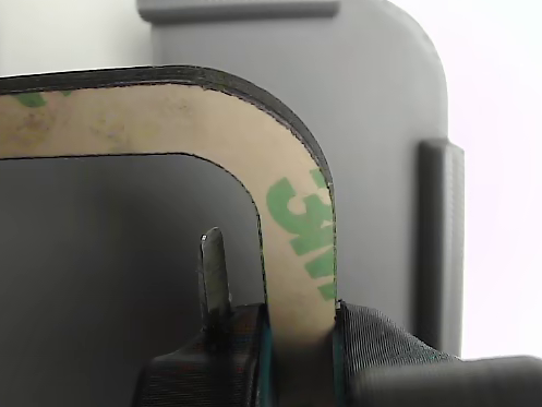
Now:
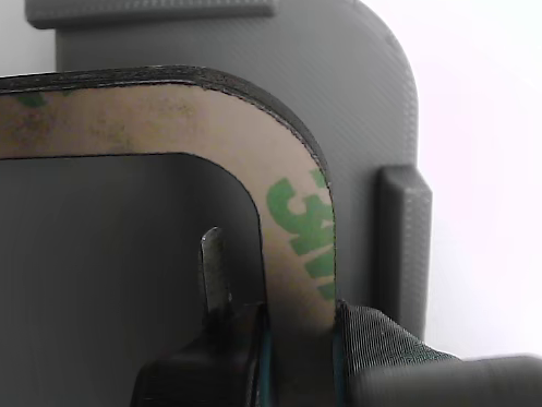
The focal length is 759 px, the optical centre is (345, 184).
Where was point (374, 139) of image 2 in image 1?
[415, 118]
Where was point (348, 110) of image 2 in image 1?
[394, 95]
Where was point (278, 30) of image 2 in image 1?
[337, 29]
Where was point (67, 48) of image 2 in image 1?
[163, 41]
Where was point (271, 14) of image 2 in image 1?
[331, 14]
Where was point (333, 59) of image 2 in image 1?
[381, 53]
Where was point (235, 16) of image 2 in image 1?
[302, 17]
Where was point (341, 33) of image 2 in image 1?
[388, 32]
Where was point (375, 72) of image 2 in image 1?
[415, 64]
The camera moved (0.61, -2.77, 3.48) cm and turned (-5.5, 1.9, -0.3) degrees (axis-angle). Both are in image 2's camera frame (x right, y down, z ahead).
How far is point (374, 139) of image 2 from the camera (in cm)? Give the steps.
Same point in image 1: (415, 118)
Lens distortion: small
Without the rotation = (415, 118) rotated by (5.5, -1.9, 0.3) degrees = (391, 44)
Disparity in y = 44 - 139 = -95 px
Pixels from centre = 44 - 184 = -140 px
Depth = (focal length * move down - pixels from centre * move ahead) / disparity = (759 * (-2.77) - (-140) * 3.48) / (-95) = (-2102.43 - (-487.2)) / (-95) = -1615.23 / (-95) = 17.0 cm
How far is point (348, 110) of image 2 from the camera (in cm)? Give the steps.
Same point in image 1: (394, 95)
Lens distortion: small
Without the rotation = (394, 95) rotated by (5.5, -1.9, 0.3) degrees = (370, 20)
Disparity in y = 20 - 110 = -90 px
Pixels from centre = 20 - 184 = -164 px
Depth = (focal length * move down - pixels from centre * move ahead) / disparity = (759 * (-2.77) - (-164) * 3.48) / (-90) = (-2102.43 - (-570.72)) / (-90) = -1531.71 / (-90) = 17.0 cm
